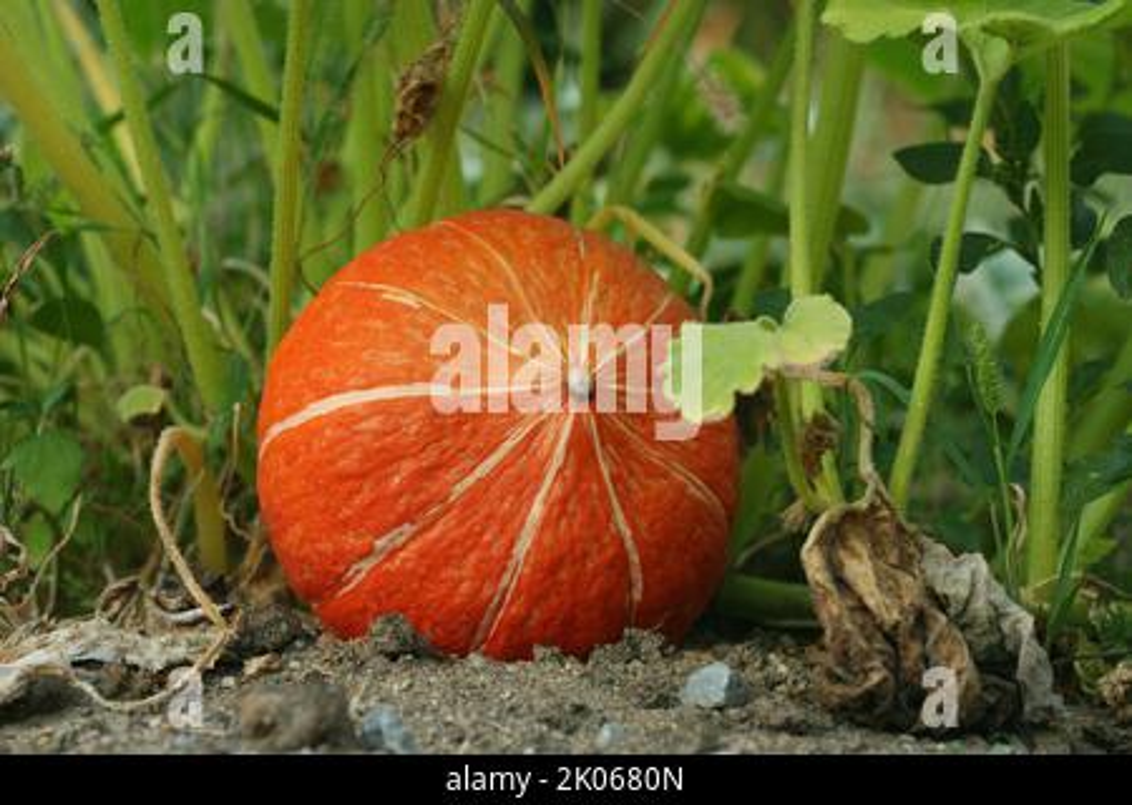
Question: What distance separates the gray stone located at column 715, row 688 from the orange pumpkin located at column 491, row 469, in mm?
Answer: approximately 135 mm

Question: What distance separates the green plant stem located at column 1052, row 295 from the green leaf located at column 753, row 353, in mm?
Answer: approximately 235 mm

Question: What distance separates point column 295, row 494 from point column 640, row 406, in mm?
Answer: approximately 156 mm

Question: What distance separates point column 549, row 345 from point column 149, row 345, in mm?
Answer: approximately 321 mm

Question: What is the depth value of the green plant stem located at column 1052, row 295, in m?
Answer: approximately 1.267 m

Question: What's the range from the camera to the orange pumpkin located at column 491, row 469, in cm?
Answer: approximately 122.5 cm

